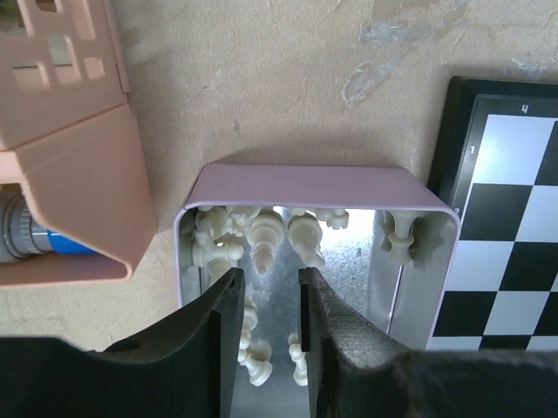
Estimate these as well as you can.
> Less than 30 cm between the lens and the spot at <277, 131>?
yes
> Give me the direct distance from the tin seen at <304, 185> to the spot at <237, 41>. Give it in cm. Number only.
7.0
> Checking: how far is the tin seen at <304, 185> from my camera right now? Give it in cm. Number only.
15.8
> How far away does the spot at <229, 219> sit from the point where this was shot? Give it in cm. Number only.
16.4
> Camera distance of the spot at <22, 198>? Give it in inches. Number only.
6.7
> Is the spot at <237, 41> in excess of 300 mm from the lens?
no
